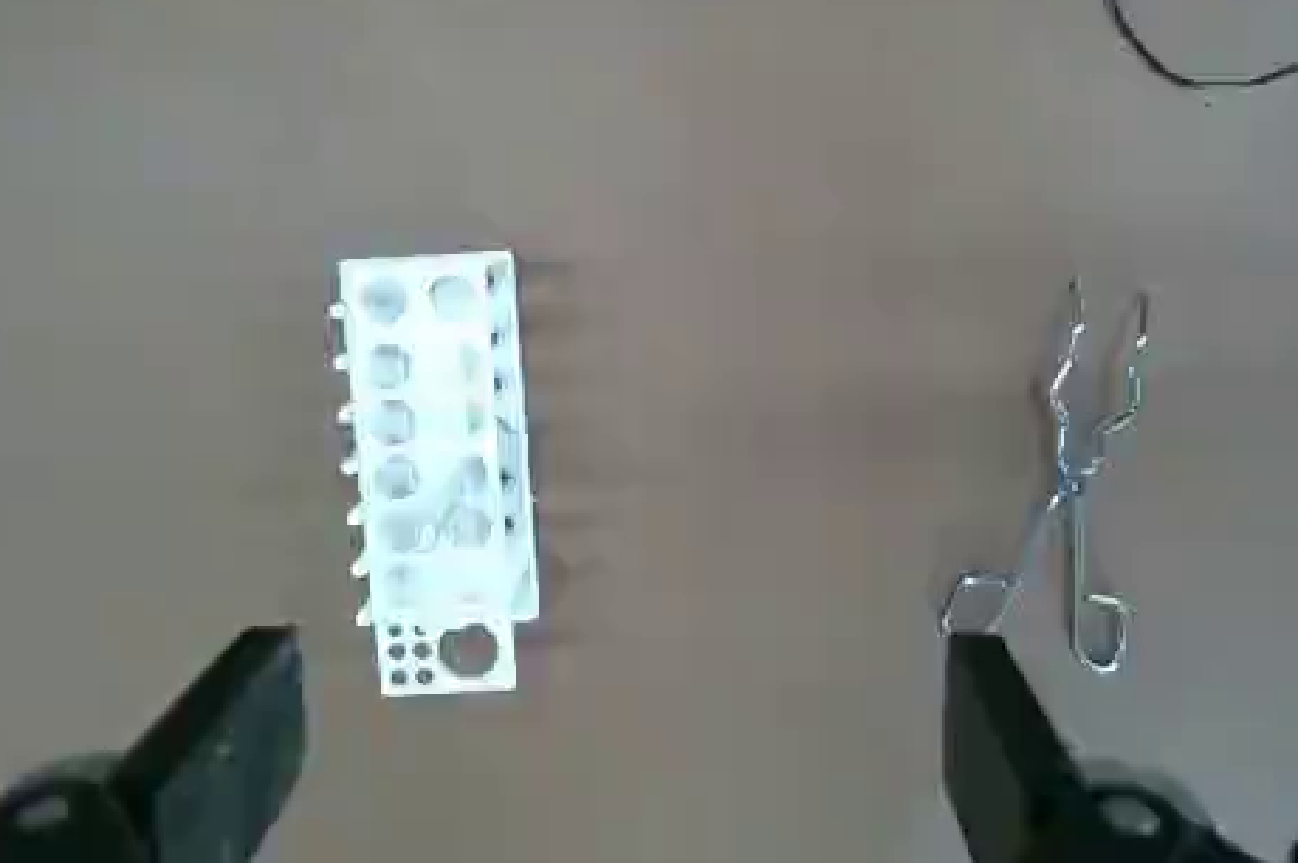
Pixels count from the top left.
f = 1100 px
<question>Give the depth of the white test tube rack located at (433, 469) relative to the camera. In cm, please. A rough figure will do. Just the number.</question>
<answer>55</answer>
